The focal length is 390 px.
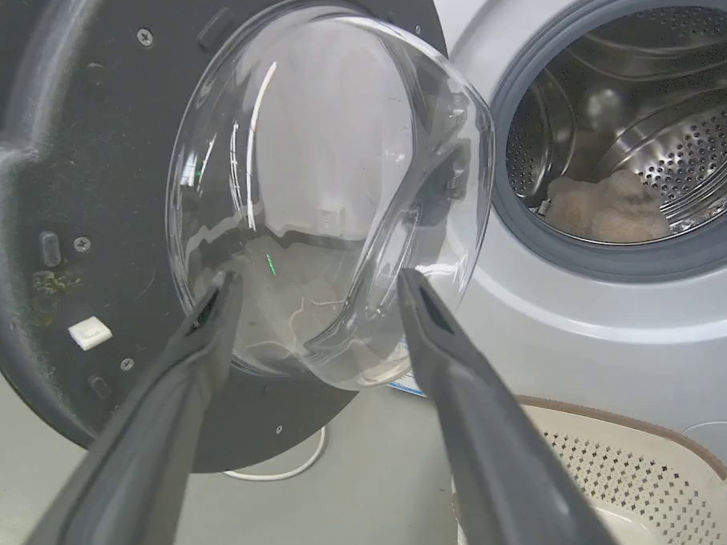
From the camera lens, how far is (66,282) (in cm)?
17.6

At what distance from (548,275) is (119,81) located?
1.774 ft

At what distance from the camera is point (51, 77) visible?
15.1 cm

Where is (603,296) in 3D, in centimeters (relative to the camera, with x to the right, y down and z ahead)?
(31.5, 3.2, 54.2)

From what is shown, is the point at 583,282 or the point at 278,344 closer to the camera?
the point at 278,344

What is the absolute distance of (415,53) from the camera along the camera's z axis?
265 mm

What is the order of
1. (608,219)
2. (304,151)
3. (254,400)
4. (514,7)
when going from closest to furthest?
(304,151) < (254,400) < (514,7) < (608,219)

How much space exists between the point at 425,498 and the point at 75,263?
593 mm

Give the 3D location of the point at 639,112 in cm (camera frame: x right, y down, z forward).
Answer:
(49.8, -29.0, 72.5)

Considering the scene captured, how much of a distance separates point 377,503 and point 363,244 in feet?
1.624

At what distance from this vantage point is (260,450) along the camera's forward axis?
0.319 metres

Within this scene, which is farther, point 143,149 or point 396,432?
point 396,432

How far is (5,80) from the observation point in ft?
0.479

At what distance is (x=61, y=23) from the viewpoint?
0.150 m

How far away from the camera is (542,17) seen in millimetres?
421

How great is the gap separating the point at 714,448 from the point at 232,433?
650 millimetres

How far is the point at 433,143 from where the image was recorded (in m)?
0.285

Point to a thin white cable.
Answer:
(293, 473)
